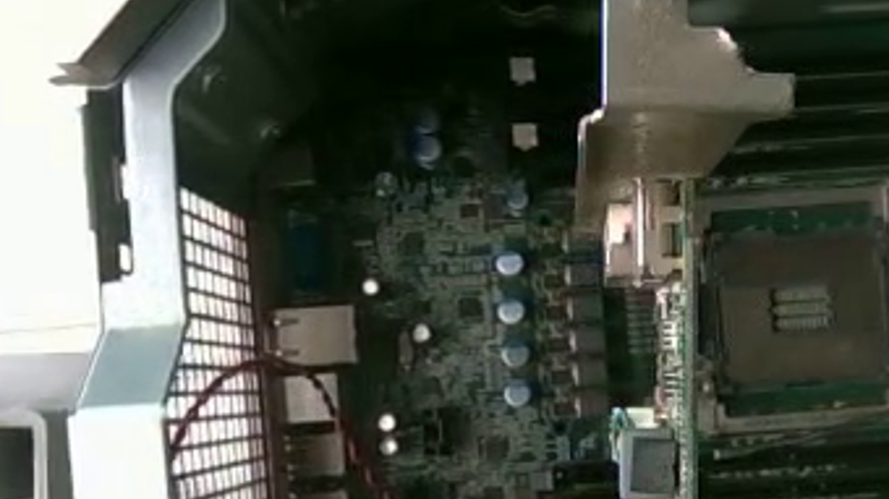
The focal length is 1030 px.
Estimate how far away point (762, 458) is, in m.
0.33
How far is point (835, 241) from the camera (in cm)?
33.0
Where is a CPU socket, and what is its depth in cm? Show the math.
Pixel: (811, 312)
Opposite edges: (808, 191), (821, 423)
Size in pixels = sqrt((821 - 808)^2 + (423 - 191)^2) = 232 px
True size: about 7.5 cm
Distance = focal length * true size / size in pixels = 1030 * 7.5 / 232 = 33.3 cm
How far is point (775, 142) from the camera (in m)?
0.33
